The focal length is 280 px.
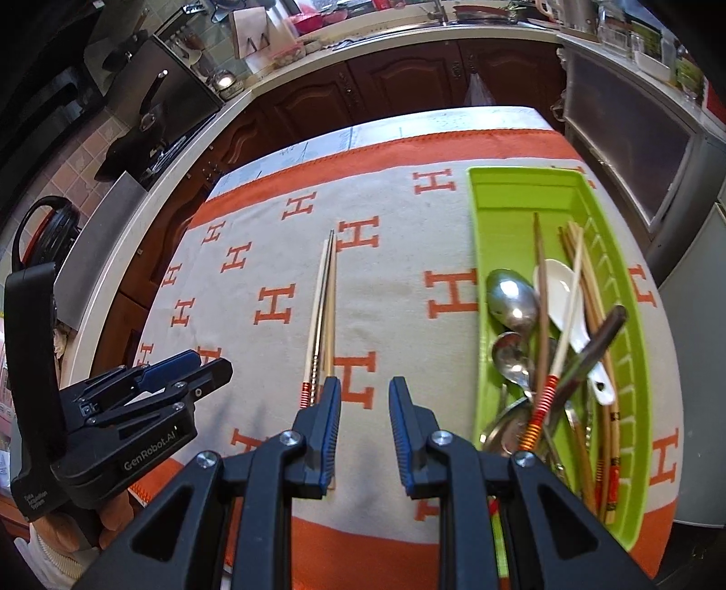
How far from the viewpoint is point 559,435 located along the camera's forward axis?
0.454 feet

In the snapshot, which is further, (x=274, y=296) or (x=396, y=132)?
(x=396, y=132)

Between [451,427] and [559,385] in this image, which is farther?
[451,427]

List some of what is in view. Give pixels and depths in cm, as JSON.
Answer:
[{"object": "green tray", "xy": [522, 213], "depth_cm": 22.5}, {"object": "white spoon", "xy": [560, 286], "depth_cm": 17.4}, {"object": "laid-out chopsticks", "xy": [318, 308], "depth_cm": 24.9}]

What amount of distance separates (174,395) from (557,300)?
258 mm

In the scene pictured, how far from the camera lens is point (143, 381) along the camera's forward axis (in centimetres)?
14.6

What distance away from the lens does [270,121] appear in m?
0.818

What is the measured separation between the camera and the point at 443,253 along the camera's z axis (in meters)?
0.236

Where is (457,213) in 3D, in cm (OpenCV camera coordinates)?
(9.2, -9.8, 25.1)

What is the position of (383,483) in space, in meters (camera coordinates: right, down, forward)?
(0.013, 0.118, 0.167)

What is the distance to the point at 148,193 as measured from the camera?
1.484ft

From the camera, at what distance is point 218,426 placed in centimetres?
23.0

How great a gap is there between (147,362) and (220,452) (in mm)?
224

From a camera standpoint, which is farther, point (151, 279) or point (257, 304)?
point (151, 279)

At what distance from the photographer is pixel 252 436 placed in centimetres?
21.4

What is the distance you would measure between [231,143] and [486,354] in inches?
34.72

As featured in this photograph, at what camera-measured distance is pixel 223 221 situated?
1.325ft

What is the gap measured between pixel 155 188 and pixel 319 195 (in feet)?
1.415
